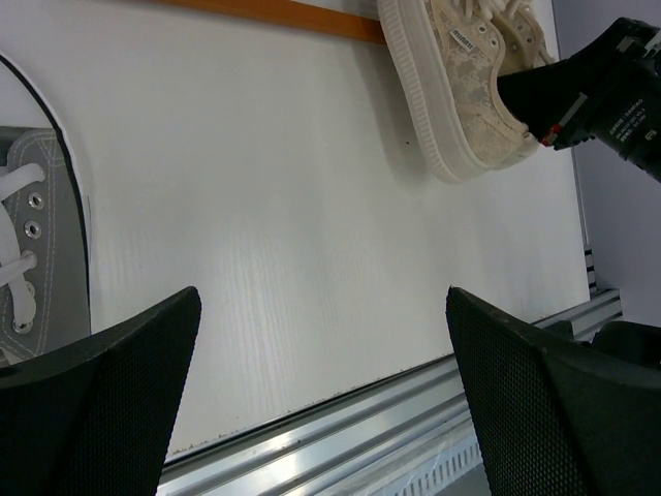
The photo places the cream shoe at <465, 84> at a depth of 348 mm.
Measured from the camera, the closer of pixel <210, 311> and pixel <374, 16> is pixel <210, 311>.
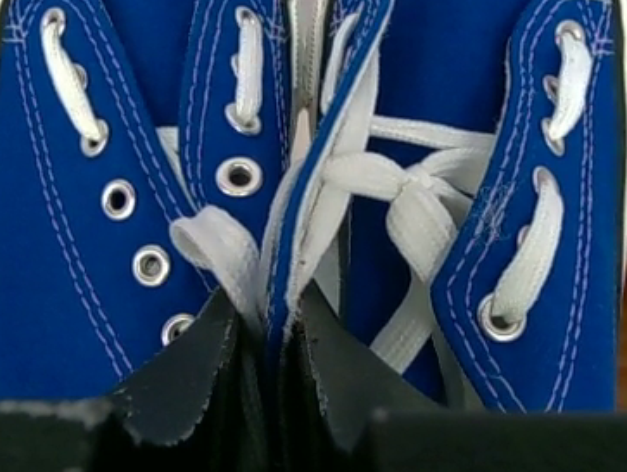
The photo places pixel <270, 168> at a depth of 151 mm.
Measured from the camera, the closer of pixel <232, 357> and pixel <501, 237> is pixel <232, 357>.
